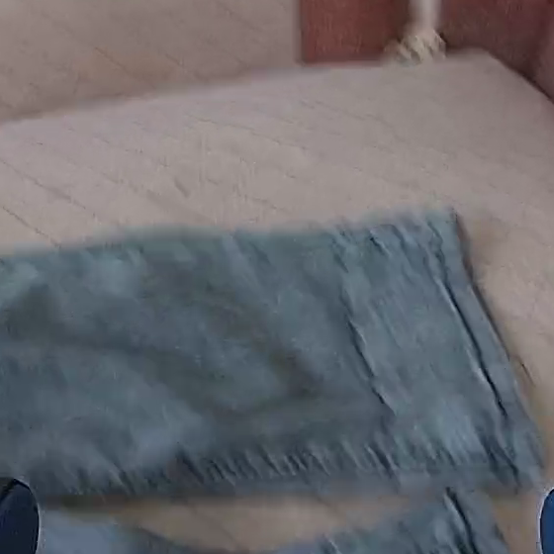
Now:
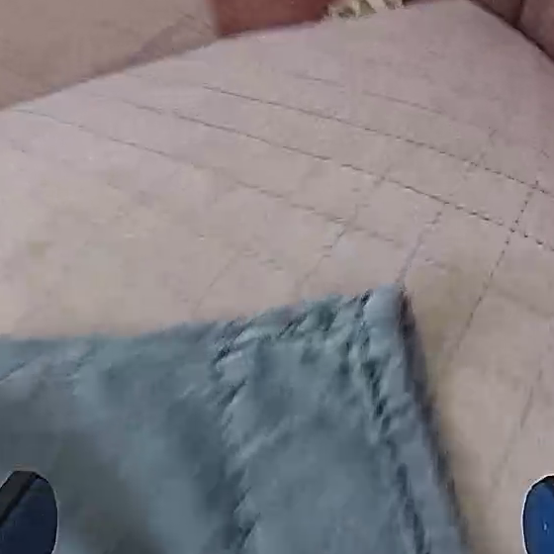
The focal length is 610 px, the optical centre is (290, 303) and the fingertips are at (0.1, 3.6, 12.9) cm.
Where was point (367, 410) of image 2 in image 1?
[438, 281]
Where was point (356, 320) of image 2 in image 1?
[433, 231]
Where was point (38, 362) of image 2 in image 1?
[203, 245]
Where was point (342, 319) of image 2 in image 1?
[424, 229]
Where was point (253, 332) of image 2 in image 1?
[364, 234]
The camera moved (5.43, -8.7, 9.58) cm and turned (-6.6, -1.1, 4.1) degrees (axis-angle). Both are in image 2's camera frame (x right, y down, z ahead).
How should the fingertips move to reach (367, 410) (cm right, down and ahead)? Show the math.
Match in image 1: (438, 281)
Lens distortion: small
Without the rotation = (438, 281) rotated by (6.6, 1.1, -4.1) degrees = (448, 199)
Parallax in y = 199 - 410 = -211 px
Pixels from centre = 199 - 303 = -104 px
Depth = (focal length · move down - pixels from centre · move ahead) / parallax = (610 · (-8.7) - (-104) · 9.58) / (-211) = (-5307 - (-996.32)) / (-211) = -4310.68 / (-211) = 20.4 cm
Right of the camera = (x - centre x) · depth / focal length = (367 - 290) · 20.4 / 610 = 2.6 cm
Down from the camera = (y - centre y) · depth / focal length = (410 - 303) · 20.4 / 610 = 3.6 cm
From the fingertips = (right, down, depth) - fingertips = (2.6, 3.6, 20.4) - (0.1, 3.6, 12.9) = (2.5, 0.0, 7.5) cm
Would closing now pinch that exact spot? no
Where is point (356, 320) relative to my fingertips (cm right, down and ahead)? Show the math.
Match in image 1: (433, 231)
Lens distortion: small
Without the rotation = (433, 231) rotated by (6.6, 1.1, -4.1) degrees = (440, 147)
Parallax in y = 147 - 320 = -173 px
Pixels from centre = 147 - 303 = -156 px
Depth = (focal length · move down - pixels from centre · move ahead) / parallax = (610 · (-8.7) - (-156) · 9.58) / (-173) = (-5307 - (-1494.48)) / (-173) = -3812.52 / (-173) = 22.0 cm
Right of the camera = (x - centre x) · depth / focal length = (356 - 290) · 22.0 / 610 = 2.4 cm
Down from the camera = (y - centre y) · depth / focal length = (320 - 303) · 22.0 / 610 = 0.6 cm
From the fingertips = (right, down, depth) - fingertips = (2.4, 0.6, 22.0) - (0.1, 3.6, 12.9) = (2.3, -3.0, 9.1) cm
Would closing now pinch that exact spot? no
